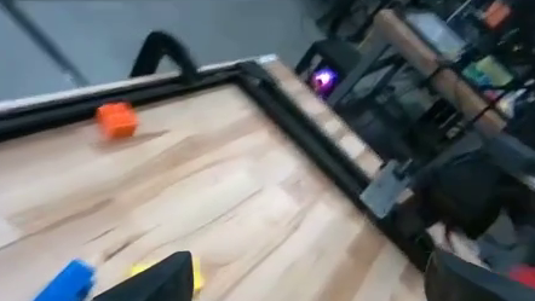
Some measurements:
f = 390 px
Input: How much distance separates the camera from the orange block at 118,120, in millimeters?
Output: It's about 431 millimeters away.
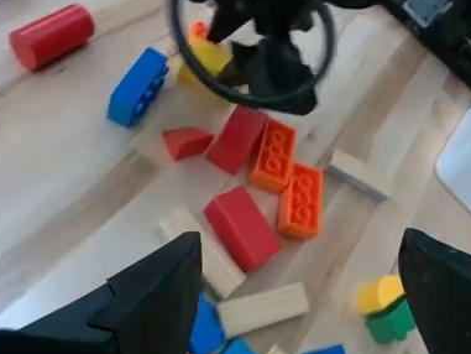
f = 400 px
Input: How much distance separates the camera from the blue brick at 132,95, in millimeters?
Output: It's about 312 millimeters away.
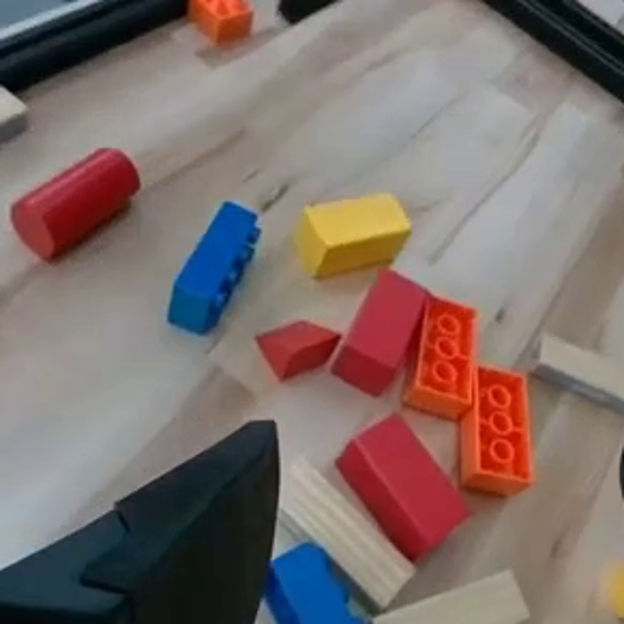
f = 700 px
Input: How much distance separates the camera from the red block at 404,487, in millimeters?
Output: It's about 318 millimeters away.
